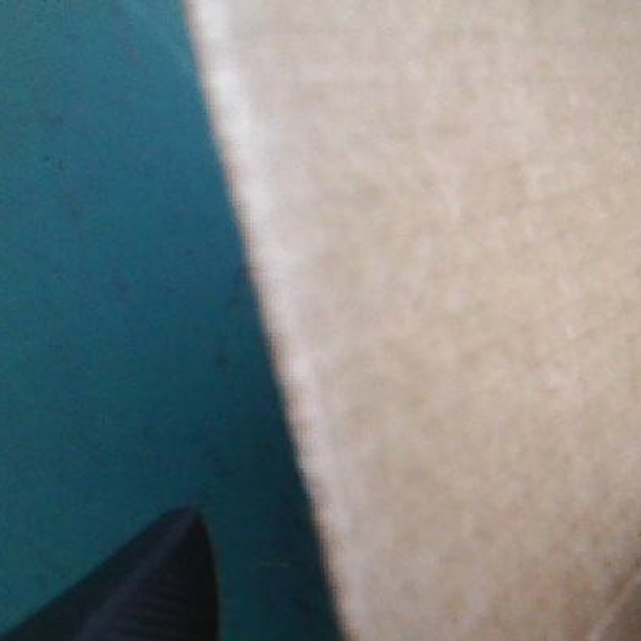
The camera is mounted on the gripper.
gripper has to go right for the teal-green cover at 60,241?

No

I'd like the distance from the camera to the teal-green cover at 60,241. In inches, please. Roughly is fine. Leave out the unit.

7

